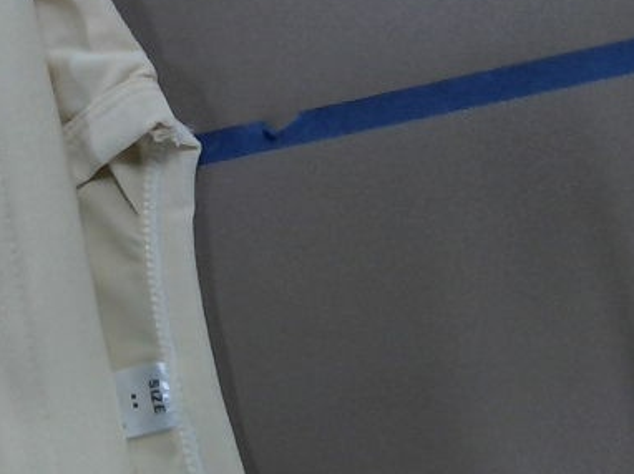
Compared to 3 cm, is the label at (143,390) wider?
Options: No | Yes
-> No
